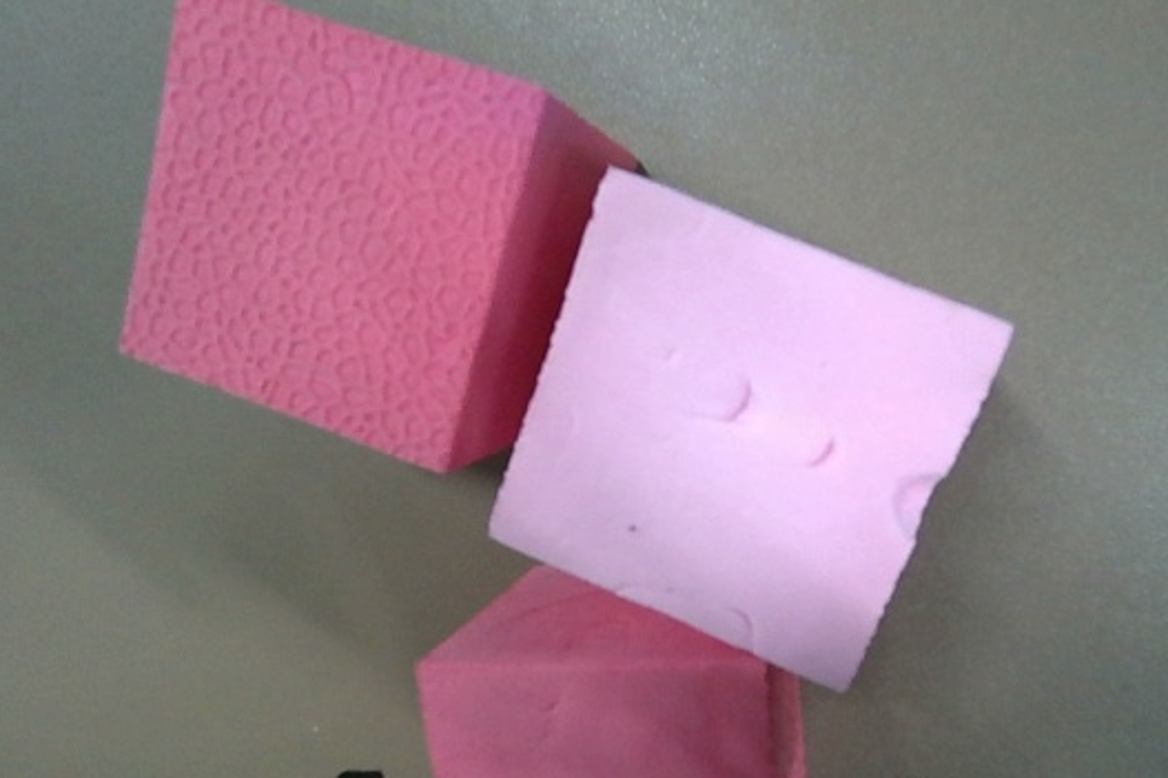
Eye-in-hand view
**Before I do anything, I need to know how wide the pale pink matte foam cube at pixel (754, 411) is.**
around 6.0 cm

**What distance separates the pink block at pixel (369, 200) from the camera?**
around 12.9 cm

**So how far away from us is the pale pink matte foam cube at pixel (754, 411) in this picture?**
around 12.6 cm

